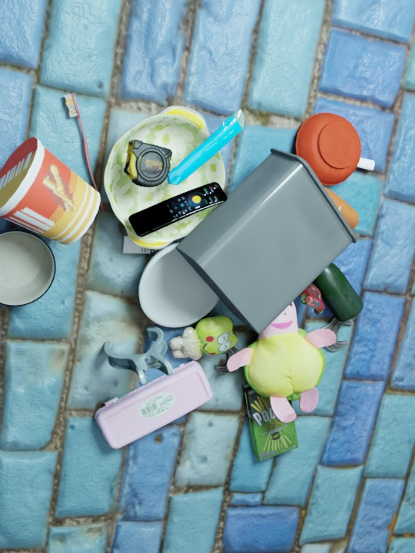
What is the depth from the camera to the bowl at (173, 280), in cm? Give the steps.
Edge pixels: (153, 256), (200, 319)
Real span parallel to the image plane: about 12.8 cm
Span in the image = sqrt((200 - 153)^2 + (319 - 256)^2) = 79 px
Focal length: about 710 px
Depth = focal length * real span / span in the image = 710 * 12.8 / 79 = 115.0 cm
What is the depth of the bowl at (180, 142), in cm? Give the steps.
Edge pixels: (137, 123), (191, 231)
Real span parallel to the image plane: about 18.6 cm
Span in the image = sqrt((191 - 137)^2 + (231 - 123)^2) = 121 px
Depth = focal length * real span / span in the image = 710 * 18.6 / 121 = 109.1 cm
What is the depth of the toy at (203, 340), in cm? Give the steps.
Edge pixels: (169, 347), (234, 332)
Real span parallel to the image plane: about 11.2 cm
Span in the image = sqrt((234 - 169)^2 + (347 - 332)^2) = 67 px
Depth = focal length * real span / span in the image = 710 * 11.2 / 67 = 118.7 cm
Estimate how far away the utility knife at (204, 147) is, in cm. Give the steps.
Edge pixels: (170, 184), (243, 115)
Real span parallel to the image plane: about 15.1 cm
Span in the image = sqrt((243 - 170)^2 + (184 - 115)^2) = 100 px
Depth = focal length * real span / span in the image = 710 * 15.1 / 100 = 107.2 cm
